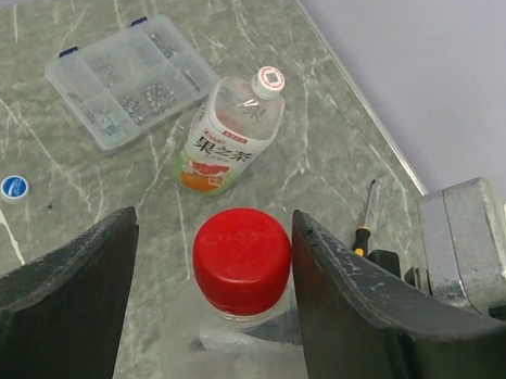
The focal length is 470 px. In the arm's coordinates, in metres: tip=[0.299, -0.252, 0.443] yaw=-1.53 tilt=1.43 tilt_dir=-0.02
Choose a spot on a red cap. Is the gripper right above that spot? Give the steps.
Red cap: at (242, 249)
Spot straight below the gripper: (211, 222)
Gap right in the picture ≈ 0.010 m
Gap up in the picture ≈ -0.008 m
Picture right, in the arm's axes = (cos(yaw), sin(yaw)) = (cos(-1.53), sin(-1.53)) = (0.041, -0.999)
Picture up, in the arm's axes = (-sin(yaw), cos(yaw)) = (0.999, 0.041)
Move = gap right * picture right + gap up * picture up = 0.010 * (0.041, -0.999) + (-0.008) * (0.999, 0.041) = (-0.008, -0.010) m
Target = tip + move = (0.299, -0.252) + (-0.008, -0.010) = (0.291, -0.262) m
Length of the move = sqrt((-0.008)^2 + (-0.010)^2) = 0.013 m
Lined up (within 0.02 m)? 0.013 < 0.02, so yes
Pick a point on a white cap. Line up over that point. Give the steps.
White cap: at (267, 83)
Spot straight below the gripper: (211, 222)
Gap right in the picture ≈ 0.120 m
Gap up in the picture ≈ 0.241 m
Picture right, in the arm's axes = (cos(yaw), sin(yaw)) = (cos(-1.53), sin(-1.53)) = (0.041, -0.999)
Picture up, in the arm's axes = (-sin(yaw), cos(yaw)) = (0.999, 0.041)
Move = gap right * picture right + gap up * picture up = 0.120 * (0.041, -0.999) + 0.241 * (0.999, 0.041) = (0.246, -0.110) m
Target = tip + move = (0.299, -0.252) + (0.246, -0.110) = (0.545, -0.362) m
Length of the move = sqrt(0.246^2 + (-0.110)^2) = 0.269 m
Already lined up (within 0.02 m)? 0.269 >= 0.02, so no
